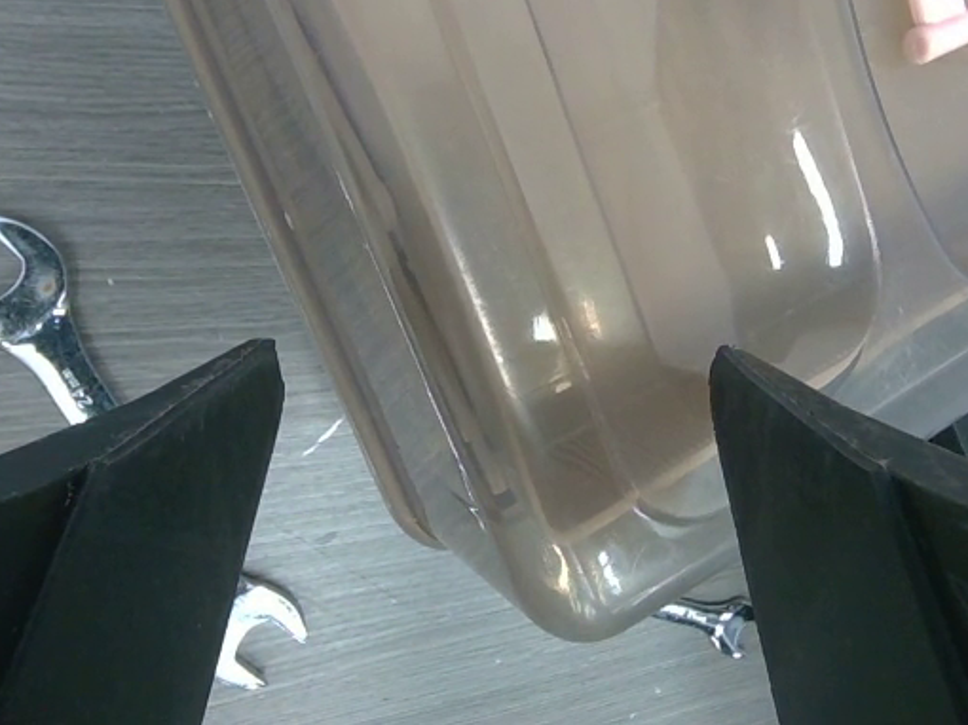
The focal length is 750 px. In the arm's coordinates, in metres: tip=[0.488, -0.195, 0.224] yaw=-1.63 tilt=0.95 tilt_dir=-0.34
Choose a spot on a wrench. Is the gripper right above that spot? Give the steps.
Wrench: at (29, 323)
Spot straight below the gripper: (492, 359)
Offset right in the image ≈ -0.120 m
Offset up in the image ≈ -0.001 m
Image right, in the arm's axes = (cos(yaw), sin(yaw)) = (cos(-1.63), sin(-1.63)) = (-0.059, -0.998)
Image up, in the arm's axes = (-sin(yaw), cos(yaw)) = (0.998, -0.059)
Move = offset right · image right + offset up · image up = -0.120 · (-0.059, -0.998) + (-0.001) · (0.998, -0.059) = (0.006, 0.120) m
New position = tip + move = (0.488, -0.195) + (0.006, 0.120) = (0.494, -0.075) m
Distance to move = √(0.006² + 0.120²) = 0.120 m
Lined up (within 0.02 m)? 0.120 ≥ 0.02, so no
